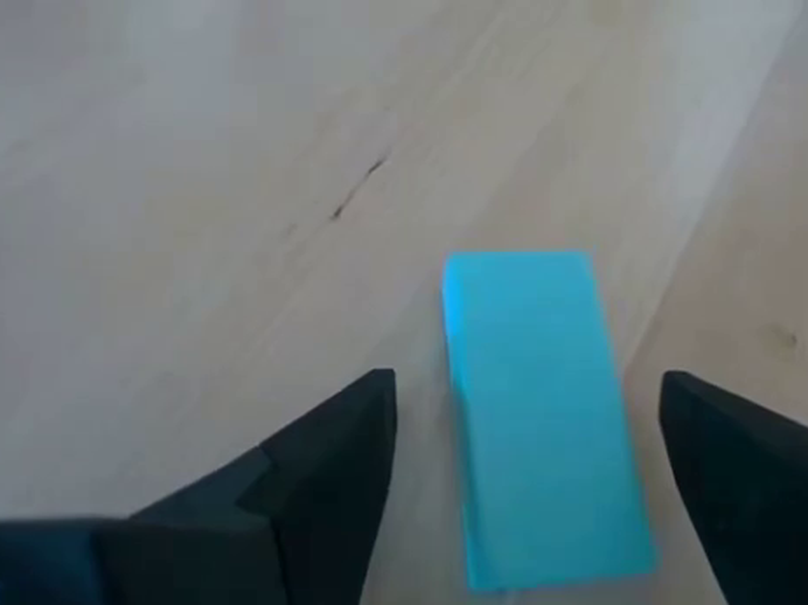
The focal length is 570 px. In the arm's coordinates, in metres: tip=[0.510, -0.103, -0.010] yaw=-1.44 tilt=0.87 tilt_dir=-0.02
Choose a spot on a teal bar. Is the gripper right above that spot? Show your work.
Teal bar: pixel (544, 411)
Where the gripper would land: (537, 411)
Gap right in the picture: about 0.000 m
Gap up in the picture: about -0.002 m
Picture right, in the arm's axes = (cos(yaw), sin(yaw)) = (cos(-1.44), sin(-1.44)) = (0.130, -0.991)
Picture up, in the arm's axes = (-sin(yaw), cos(yaw)) = (0.991, 0.130)
Move = gap right * picture right + gap up * picture up = 0.000 * (0.130, -0.991) + (-0.002) * (0.991, 0.130) = (-0.002, 0.000) m
New position = tip + move = (0.510, -0.103) + (-0.002, 0.000) = (0.508, -0.103) m
Length of the move = sqrt((-0.002)^2 + 0.000^2) = 0.002 m
Lined up (within 0.02 m)? 0.002 < 0.02, so yes
